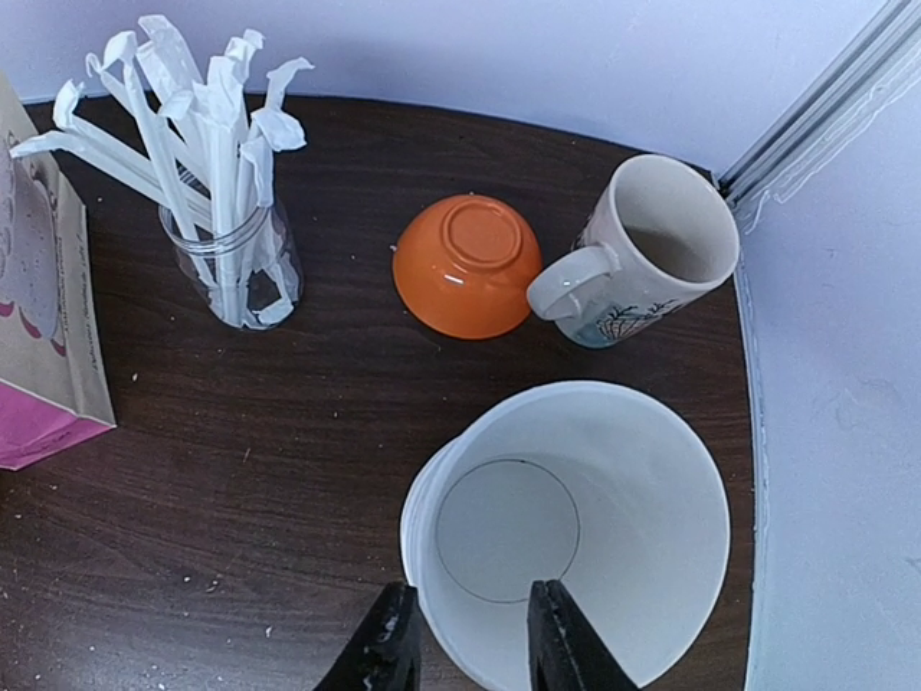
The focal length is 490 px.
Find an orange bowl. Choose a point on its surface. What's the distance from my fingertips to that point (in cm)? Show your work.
Where the fingertips would meet: pixel (475, 603), depth ≈ 9.2 cm
Orange bowl: pixel (468, 255), depth ≈ 32.6 cm
Ahead = object depth − fingertip depth = 32.6 − 9.2 = 23.4 cm
Right of the fingertips ≈ -0.1 cm
Down from the fingertips ≈ -11.2 cm
Straight-line distance = √(ahead² + right² + down²) = √(23.4² + (-0.1)² + (-11.2)²) = 25.9 cm
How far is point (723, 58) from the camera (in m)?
0.35
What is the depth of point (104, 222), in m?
0.34
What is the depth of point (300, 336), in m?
0.34
